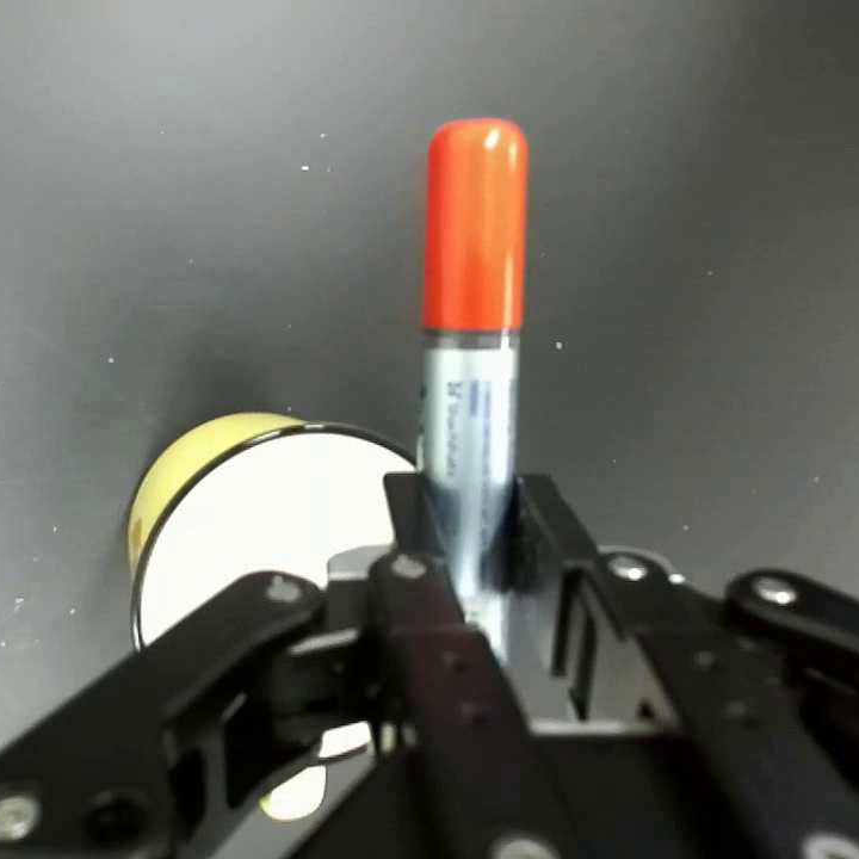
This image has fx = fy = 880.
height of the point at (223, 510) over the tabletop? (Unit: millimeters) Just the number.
88
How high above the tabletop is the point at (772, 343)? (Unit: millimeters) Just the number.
0
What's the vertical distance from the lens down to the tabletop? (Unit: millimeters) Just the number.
306
